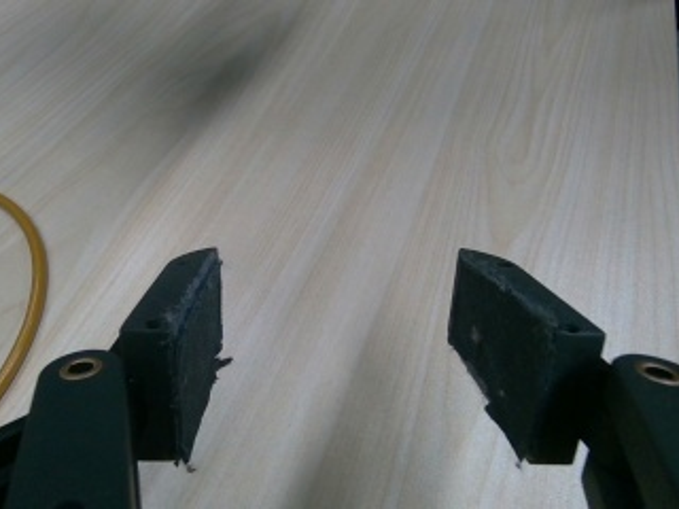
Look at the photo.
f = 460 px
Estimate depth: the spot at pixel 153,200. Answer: Looks like 205 mm.
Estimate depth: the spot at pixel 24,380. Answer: Looks like 155 mm.
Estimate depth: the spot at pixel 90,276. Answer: Looks like 181 mm.
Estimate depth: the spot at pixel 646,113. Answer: Looks like 249 mm.
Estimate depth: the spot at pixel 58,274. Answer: Looks like 181 mm.
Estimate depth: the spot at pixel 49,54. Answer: Looks like 272 mm.
